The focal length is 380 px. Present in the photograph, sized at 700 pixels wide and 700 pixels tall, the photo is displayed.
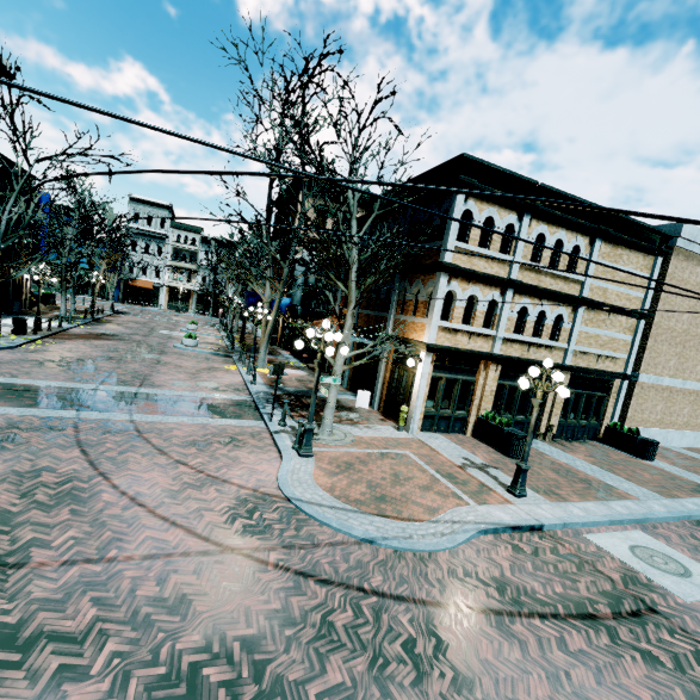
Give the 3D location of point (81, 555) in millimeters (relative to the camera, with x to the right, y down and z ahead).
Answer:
(-3943, 3020, 5398)

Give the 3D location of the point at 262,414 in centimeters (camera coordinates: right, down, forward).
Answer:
(-304, 226, 1313)

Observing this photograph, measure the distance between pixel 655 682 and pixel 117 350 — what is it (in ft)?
75.9

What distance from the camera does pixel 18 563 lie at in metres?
5.03

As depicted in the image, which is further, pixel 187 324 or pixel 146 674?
pixel 187 324

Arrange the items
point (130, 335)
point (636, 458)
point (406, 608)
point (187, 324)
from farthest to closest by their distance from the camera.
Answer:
1. point (187, 324)
2. point (130, 335)
3. point (636, 458)
4. point (406, 608)

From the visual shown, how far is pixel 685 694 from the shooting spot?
4952 mm

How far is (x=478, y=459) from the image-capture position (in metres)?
12.5

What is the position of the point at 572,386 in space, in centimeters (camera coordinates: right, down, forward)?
(993, 168, 1725)

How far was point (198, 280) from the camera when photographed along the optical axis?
5031cm

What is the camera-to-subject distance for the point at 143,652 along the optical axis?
4141mm

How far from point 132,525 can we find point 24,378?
10210 millimetres

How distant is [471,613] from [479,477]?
5.55 m

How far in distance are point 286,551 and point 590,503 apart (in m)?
8.71

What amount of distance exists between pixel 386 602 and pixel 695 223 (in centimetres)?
578

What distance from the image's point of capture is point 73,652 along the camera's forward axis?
3.99 metres

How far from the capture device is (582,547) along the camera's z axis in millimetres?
8262

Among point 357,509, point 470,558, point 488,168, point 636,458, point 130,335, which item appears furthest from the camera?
point 130,335

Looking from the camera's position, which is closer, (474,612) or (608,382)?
(474,612)

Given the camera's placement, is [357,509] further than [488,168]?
No

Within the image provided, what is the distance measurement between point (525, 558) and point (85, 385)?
565 inches

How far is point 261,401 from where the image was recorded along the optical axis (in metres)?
14.8

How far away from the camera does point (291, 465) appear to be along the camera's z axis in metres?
9.48
